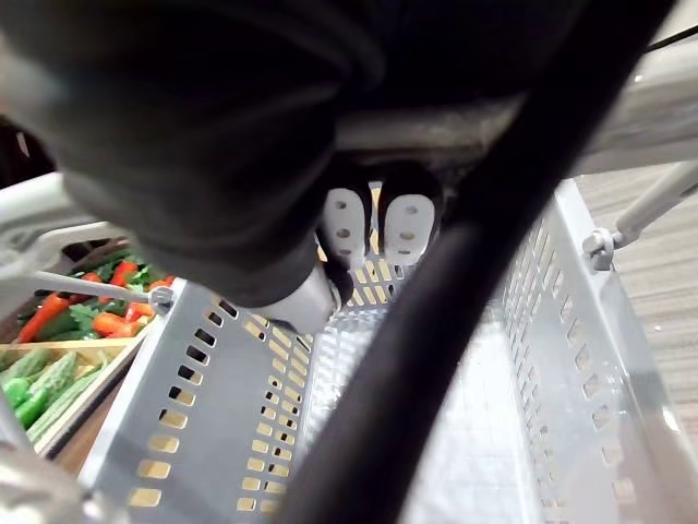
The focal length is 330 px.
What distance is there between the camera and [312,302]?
10.0 cm

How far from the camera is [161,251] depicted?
0.068m

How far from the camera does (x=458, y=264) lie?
0.072 metres

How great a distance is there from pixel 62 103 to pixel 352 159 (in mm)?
52

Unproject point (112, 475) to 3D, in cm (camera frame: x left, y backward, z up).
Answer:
(11.1, -16.0, -9.8)

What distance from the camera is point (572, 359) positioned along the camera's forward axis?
0.550 ft

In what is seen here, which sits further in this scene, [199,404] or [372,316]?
[372,316]

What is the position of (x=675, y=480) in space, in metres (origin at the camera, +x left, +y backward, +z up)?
(-0.102, -0.097, -0.063)

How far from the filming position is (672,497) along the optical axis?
0.099 meters

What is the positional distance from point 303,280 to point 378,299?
27.6cm

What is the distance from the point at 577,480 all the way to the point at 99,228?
0.235m

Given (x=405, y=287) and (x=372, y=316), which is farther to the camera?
(x=372, y=316)

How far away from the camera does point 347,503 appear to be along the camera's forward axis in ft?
0.196

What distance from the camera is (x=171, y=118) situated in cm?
4.4

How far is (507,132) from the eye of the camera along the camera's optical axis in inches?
2.71

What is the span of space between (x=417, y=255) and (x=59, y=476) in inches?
4.94

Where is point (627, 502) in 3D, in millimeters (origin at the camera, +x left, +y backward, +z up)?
(-107, -121, -85)

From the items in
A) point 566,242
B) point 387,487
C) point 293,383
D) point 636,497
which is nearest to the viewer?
point 387,487

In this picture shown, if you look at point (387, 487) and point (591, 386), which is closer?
point (387, 487)

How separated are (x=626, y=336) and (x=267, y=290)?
0.135 meters

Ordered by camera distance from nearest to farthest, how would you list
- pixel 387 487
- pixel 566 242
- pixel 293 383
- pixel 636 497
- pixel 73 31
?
pixel 73 31
pixel 387 487
pixel 636 497
pixel 566 242
pixel 293 383

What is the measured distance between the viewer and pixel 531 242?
204 mm

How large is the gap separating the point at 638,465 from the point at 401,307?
0.373 ft
